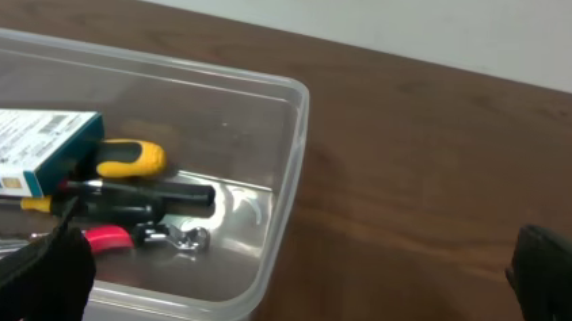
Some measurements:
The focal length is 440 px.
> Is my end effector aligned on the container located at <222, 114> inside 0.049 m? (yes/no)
no
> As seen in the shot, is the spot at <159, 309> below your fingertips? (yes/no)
yes
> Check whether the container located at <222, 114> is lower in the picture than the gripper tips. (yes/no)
no
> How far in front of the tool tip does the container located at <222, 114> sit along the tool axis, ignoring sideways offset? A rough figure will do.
roughly 9 in
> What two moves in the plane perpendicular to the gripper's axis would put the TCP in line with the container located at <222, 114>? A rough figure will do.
2 in left, then 3 in down
